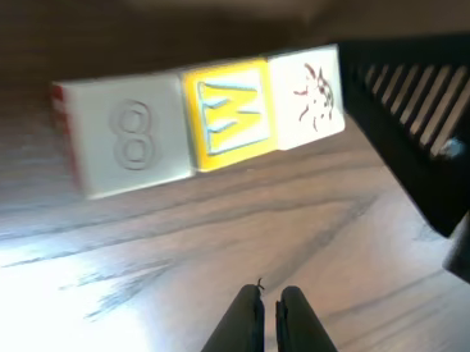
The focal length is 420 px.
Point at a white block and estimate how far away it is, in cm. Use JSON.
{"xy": [306, 78], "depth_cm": 14.3}
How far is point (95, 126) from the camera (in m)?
0.108
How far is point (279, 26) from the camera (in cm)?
16.9
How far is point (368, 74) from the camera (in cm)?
15.0
